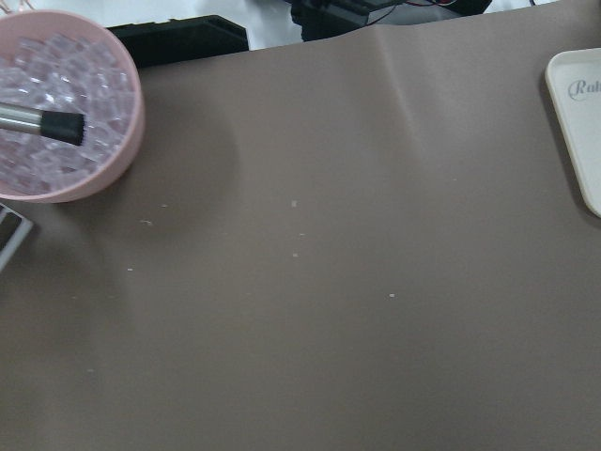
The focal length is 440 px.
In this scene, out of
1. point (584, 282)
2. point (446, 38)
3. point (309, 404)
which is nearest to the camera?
point (309, 404)

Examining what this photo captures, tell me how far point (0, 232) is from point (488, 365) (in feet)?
1.792

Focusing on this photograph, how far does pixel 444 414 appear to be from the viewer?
17.80 inches

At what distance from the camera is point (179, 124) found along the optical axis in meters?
0.515

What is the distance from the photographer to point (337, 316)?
47.1 centimetres

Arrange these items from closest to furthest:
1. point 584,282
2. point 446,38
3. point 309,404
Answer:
point 309,404 → point 584,282 → point 446,38

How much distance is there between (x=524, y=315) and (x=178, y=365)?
0.375 metres

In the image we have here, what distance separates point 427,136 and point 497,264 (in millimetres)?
168

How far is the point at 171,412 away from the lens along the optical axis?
0.444m

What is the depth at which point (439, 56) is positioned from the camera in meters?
0.546

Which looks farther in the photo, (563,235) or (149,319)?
(563,235)

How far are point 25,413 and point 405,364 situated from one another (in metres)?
0.392

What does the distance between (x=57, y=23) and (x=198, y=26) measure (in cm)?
14.7

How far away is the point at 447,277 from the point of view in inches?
19.08

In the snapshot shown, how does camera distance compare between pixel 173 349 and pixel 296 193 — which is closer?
pixel 173 349

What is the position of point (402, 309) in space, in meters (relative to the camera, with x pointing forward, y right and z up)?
(0.475, 0.110, -0.089)

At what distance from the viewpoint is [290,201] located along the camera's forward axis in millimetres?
498

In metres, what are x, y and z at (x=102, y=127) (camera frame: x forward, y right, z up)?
(0.469, -0.213, 0.108)

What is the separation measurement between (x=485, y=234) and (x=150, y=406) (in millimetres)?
406

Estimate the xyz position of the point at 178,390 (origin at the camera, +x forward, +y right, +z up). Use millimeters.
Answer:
(449, -125, -167)

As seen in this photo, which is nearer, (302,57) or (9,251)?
(9,251)

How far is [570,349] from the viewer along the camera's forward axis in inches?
18.52

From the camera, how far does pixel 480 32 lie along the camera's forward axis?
555 mm
